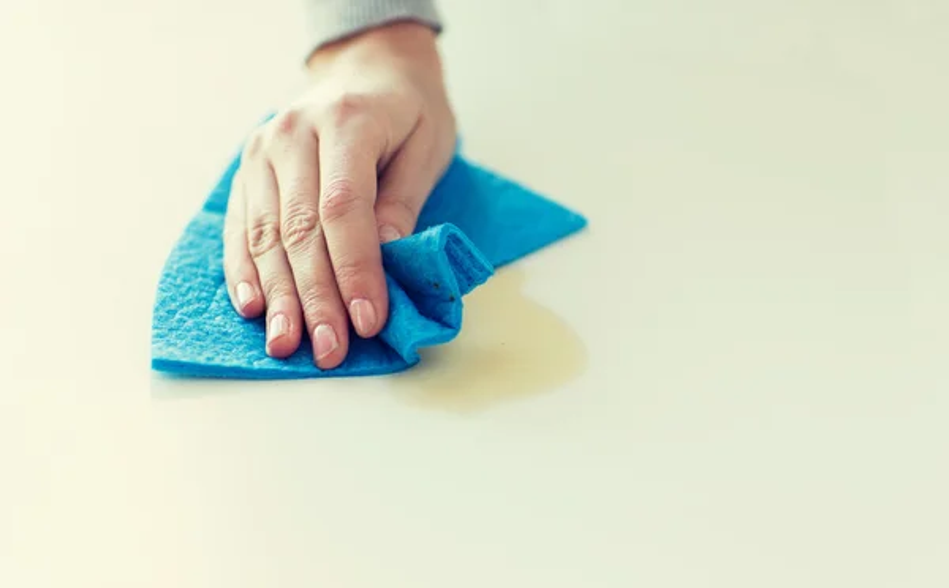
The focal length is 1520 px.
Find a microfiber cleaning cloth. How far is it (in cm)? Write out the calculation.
Position in the image: (412, 269)
Edges: (152, 339), (582, 218)
Size in the image = √((582 − 152)² + (339 − 218)²) = 447 px
Actual size ≈ 19.5 cm
Distance = focal length × actual size / size in the image = 1520 × 19.5 / 447 = 66.3 cm
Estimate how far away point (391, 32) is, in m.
0.801
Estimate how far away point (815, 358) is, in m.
0.637
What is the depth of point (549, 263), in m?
0.717
